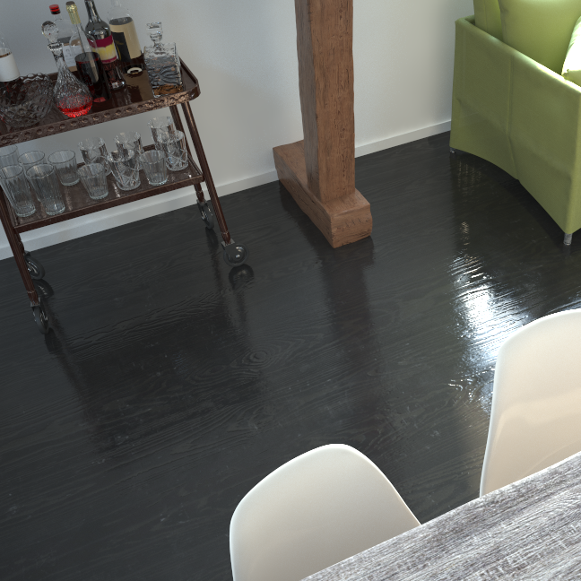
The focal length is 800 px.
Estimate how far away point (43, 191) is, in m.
2.583
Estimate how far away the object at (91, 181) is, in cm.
270.9
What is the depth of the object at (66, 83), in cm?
242.0
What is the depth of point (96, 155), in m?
2.764
